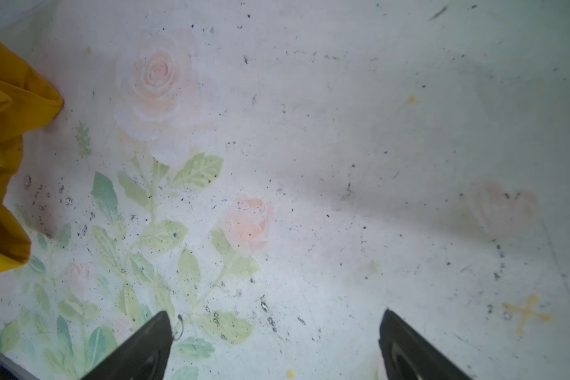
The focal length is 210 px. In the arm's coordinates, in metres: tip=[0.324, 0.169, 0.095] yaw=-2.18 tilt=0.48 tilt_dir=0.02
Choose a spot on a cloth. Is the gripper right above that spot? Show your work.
Cloth: at (28, 107)
Going straight down, the gripper lands at: (302, 258)
Error right in the picture ≈ -0.258 m
Error up in the picture ≈ 0.125 m
Picture right, in the arm's axes = (cos(yaw), sin(yaw)) = (cos(-2.18), sin(-2.18)) = (-0.572, -0.820)
Picture up, in the arm's axes = (-sin(yaw), cos(yaw)) = (0.820, -0.572)
Move = error right × picture right + error up × picture up = -0.258 × (-0.572, -0.820) + 0.125 × (0.820, -0.572) = (0.250, 0.140) m
Target = tip + move = (0.324, 0.169) + (0.250, 0.140) = (0.574, 0.309) m
Distance to move = √(0.250² + 0.140²) = 0.287 m
Lined up (within 0.02 m)? 0.287 ≥ 0.02, so no
